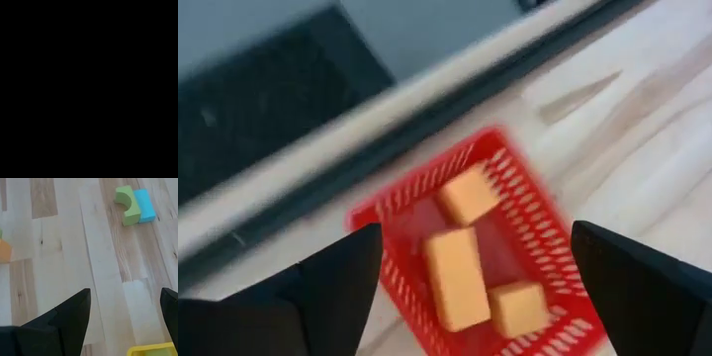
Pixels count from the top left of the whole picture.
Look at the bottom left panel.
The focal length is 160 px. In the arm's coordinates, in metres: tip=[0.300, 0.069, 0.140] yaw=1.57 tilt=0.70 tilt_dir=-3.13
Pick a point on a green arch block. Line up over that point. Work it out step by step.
Green arch block: pixel (127, 205)
Where the gripper would land: (118, 312)
Error right in the picture ≈ 0.019 m
Error up in the picture ≈ 0.188 m
Picture right, in the arm's axes = (cos(yaw), sin(yaw)) = (cos(1.57), sin(1.57)) = (0.001, 1.000)
Picture up, in the arm's axes = (-sin(yaw), cos(yaw)) = (-1.000, 0.001)
Move = error right × picture right + error up × picture up = 0.019 × (0.001, 1.000) + 0.188 × (-1.000, 0.001) = (-0.188, 0.019) m
Target = tip + move = (0.300, 0.069) + (-0.188, 0.019) = (0.112, 0.088) m
Length of the move = √((-0.188)² + 0.019²) = 0.189 m
Lined up before moving (within 0.02 m)? 0.189 ≥ 0.02, so no
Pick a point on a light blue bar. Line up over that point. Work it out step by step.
Light blue bar: pixel (143, 205)
Where the gripper would land: (118, 312)
Error right in the picture ≈ 0.047 m
Error up in the picture ≈ 0.182 m
Picture right, in the arm's axes = (cos(yaw), sin(yaw)) = (cos(1.57), sin(1.57)) = (0.001, 1.000)
Picture up, in the arm's axes = (-sin(yaw), cos(yaw)) = (-1.000, 0.001)
Move = error right × picture right + error up × picture up = 0.047 × (0.001, 1.000) + 0.182 × (-1.000, 0.001) = (-0.182, 0.047) m
Target = tip + move = (0.300, 0.069) + (-0.182, 0.047) = (0.118, 0.116) m
Length of the move = √((-0.182)² + 0.047²) = 0.188 m
Lined up before moving (within 0.02 m)? 0.188 ≥ 0.02, so no
